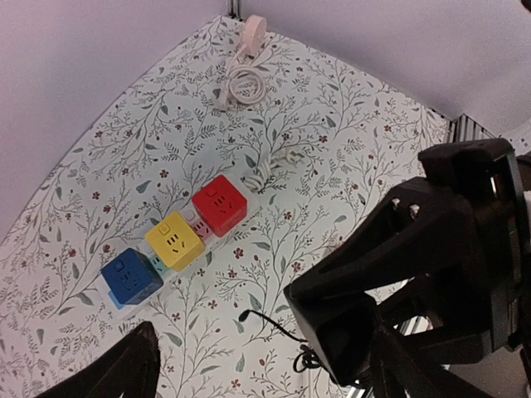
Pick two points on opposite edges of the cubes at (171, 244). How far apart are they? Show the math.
Physical span ≈ 6.1 cm
Opposite edges: (157, 257), (192, 228)
Apparent span = √((192 − 157)² + (257 − 228)²) = 45 px
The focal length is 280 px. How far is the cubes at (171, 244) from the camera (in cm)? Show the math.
Depth = focal length × physical span / apparent span = 280 × 6.1 / 45 = 38.0 cm
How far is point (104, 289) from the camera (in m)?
0.41
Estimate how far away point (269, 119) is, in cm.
56.1
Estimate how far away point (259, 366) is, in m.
0.38
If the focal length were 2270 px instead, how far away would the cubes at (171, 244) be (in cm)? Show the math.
Depth = focal length × physical span / apparent span = 2270 × 6.1 / 45 = 307.7 cm
